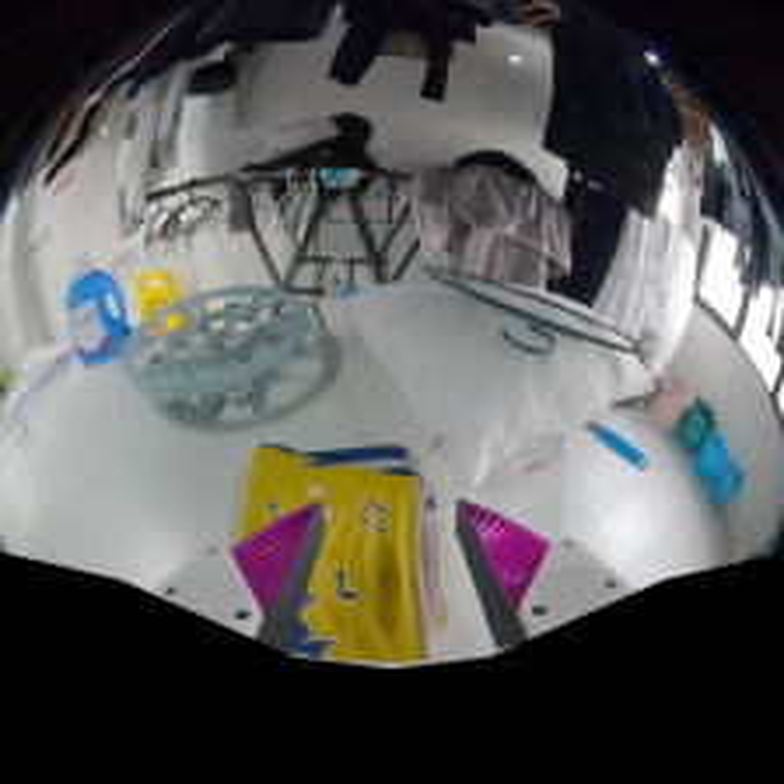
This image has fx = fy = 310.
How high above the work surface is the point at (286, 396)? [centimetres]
It's 0.0 centimeters up.

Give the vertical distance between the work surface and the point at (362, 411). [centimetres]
Its height is 0.0 centimeters.

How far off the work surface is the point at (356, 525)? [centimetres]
Its height is 2.3 centimeters.

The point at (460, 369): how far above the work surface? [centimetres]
Its height is 11.2 centimeters.

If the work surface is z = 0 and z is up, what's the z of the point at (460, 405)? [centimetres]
It's 9.6 centimeters up.

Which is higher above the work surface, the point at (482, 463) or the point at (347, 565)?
It's the point at (482, 463).

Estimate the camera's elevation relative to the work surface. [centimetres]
It's 27.6 centimeters up.

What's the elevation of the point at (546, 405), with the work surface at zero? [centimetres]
It's 10.3 centimeters up.

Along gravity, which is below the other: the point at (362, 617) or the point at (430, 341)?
The point at (362, 617) is lower.

